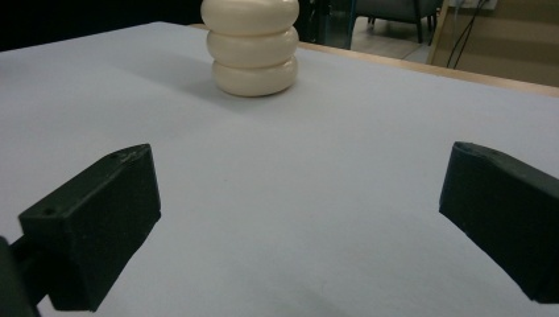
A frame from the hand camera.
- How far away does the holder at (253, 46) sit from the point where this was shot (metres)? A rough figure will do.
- 0.29 metres
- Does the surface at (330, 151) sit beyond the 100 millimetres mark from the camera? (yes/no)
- yes
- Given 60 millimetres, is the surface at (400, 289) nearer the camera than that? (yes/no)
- no
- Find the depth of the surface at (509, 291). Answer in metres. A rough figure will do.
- 0.14 metres
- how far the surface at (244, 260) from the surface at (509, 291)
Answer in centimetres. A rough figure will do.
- 13 centimetres
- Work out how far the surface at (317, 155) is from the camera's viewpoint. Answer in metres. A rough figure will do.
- 0.23 metres
